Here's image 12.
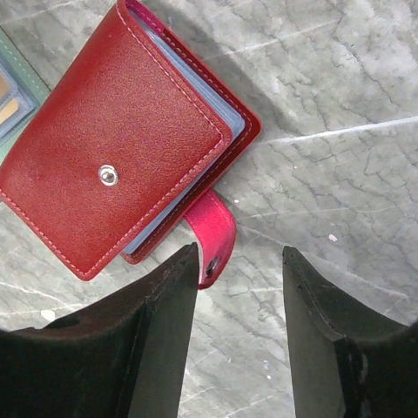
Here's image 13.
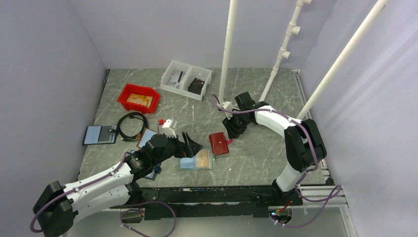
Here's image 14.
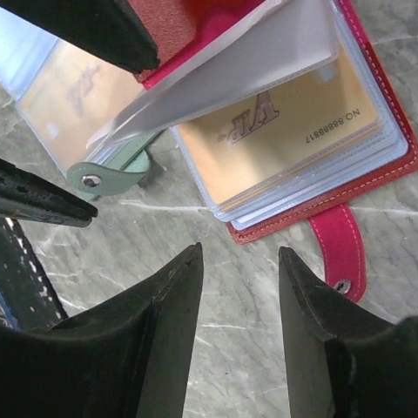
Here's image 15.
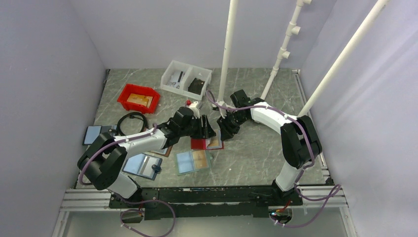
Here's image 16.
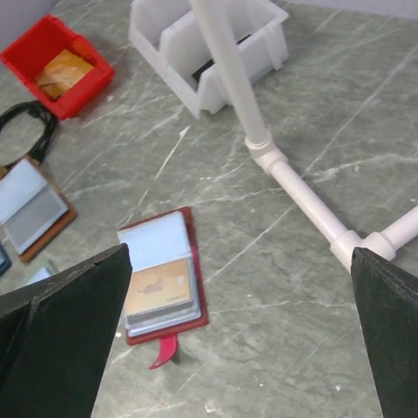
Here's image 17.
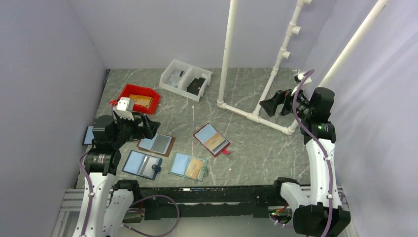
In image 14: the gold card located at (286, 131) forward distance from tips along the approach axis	4.8 cm.
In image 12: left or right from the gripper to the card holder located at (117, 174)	Left.
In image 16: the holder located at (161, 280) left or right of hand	Left.
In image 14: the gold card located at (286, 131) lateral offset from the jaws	Right by 2.0 cm.
